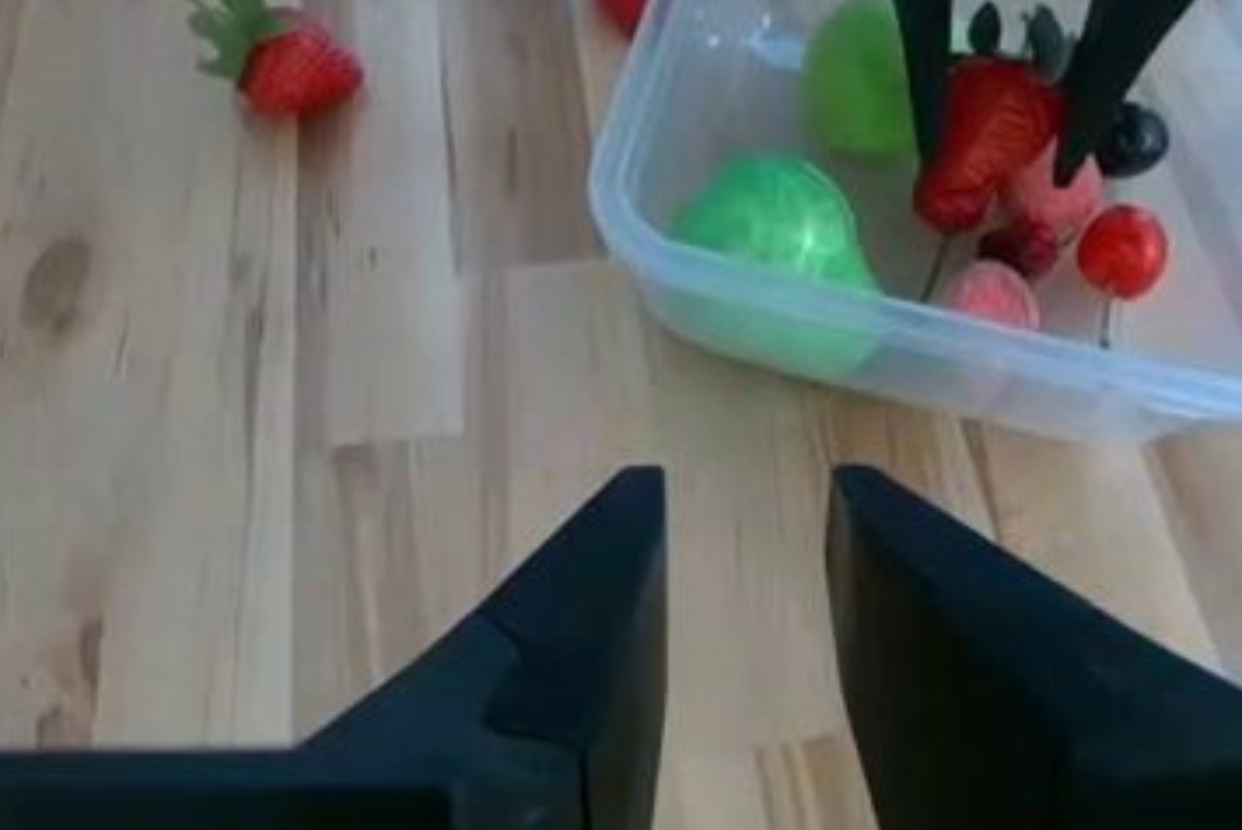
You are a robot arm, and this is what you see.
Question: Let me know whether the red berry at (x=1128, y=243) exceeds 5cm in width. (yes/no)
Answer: no

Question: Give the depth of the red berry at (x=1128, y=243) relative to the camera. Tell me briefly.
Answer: The estimated depth of the red berry at (x=1128, y=243) from the camera is 31.0cm.

